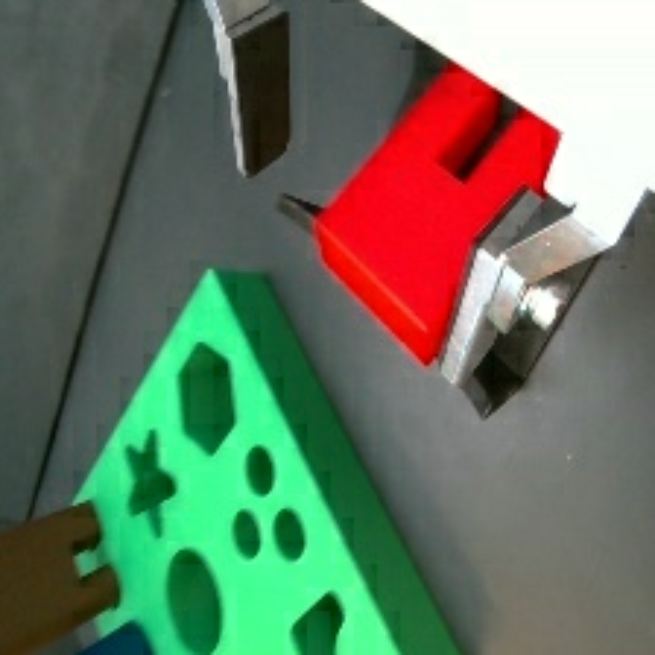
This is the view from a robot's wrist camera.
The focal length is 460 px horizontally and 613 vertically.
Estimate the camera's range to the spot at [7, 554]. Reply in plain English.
The depth of the spot at [7, 554] is 29.4cm.

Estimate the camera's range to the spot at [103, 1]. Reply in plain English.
The depth of the spot at [103, 1] is 34.4cm.

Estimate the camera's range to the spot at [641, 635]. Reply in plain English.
The depth of the spot at [641, 635] is 20.8cm.

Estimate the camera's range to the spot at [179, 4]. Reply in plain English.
The depth of the spot at [179, 4] is 36.2cm.

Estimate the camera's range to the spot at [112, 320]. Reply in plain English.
The depth of the spot at [112, 320] is 41.4cm.

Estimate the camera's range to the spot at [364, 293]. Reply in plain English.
The depth of the spot at [364, 293] is 19.5cm.

